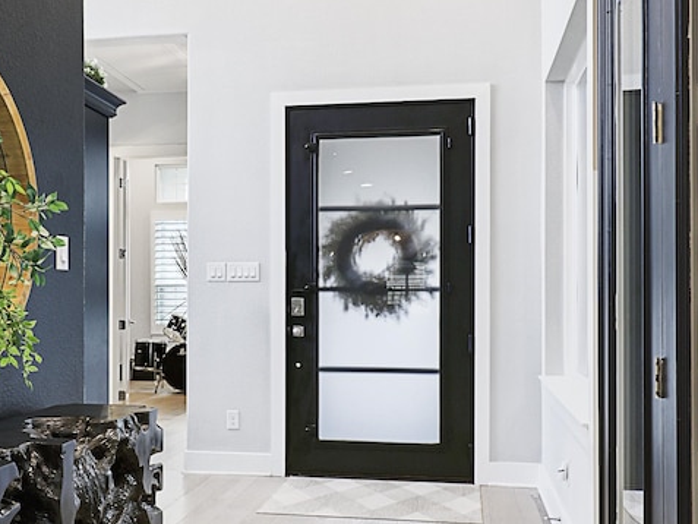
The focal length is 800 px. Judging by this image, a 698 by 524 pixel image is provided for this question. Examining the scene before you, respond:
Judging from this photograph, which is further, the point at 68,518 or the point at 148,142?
the point at 148,142

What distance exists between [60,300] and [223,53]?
2.38 m

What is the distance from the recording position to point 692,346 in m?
1.70

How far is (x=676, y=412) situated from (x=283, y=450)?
302cm

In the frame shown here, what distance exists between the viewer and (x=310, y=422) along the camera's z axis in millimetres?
4481

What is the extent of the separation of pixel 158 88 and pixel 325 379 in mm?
3970

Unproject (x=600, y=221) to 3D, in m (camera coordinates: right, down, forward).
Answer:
(0.81, -0.13, 2.61)

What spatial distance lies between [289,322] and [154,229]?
15.1ft

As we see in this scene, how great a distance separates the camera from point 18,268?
165 cm

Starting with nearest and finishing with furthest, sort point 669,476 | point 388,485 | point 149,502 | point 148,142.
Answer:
point 669,476
point 149,502
point 388,485
point 148,142

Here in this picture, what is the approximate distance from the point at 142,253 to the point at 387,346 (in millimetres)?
4923

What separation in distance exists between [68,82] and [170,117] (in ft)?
15.6

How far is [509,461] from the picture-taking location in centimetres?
437

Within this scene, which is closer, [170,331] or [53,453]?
[53,453]

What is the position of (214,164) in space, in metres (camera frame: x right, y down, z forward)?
(-0.78, -0.56, 4.60)

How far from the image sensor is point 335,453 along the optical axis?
448cm

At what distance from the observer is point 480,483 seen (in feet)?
14.2

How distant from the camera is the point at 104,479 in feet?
6.81

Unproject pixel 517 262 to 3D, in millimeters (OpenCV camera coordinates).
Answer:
(915, 5, 4394)

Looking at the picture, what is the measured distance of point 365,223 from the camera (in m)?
4.48

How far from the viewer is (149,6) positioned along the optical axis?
15.3 ft

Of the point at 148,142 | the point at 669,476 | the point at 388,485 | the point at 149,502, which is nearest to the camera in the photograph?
the point at 669,476

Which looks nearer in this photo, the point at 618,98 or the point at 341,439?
the point at 618,98
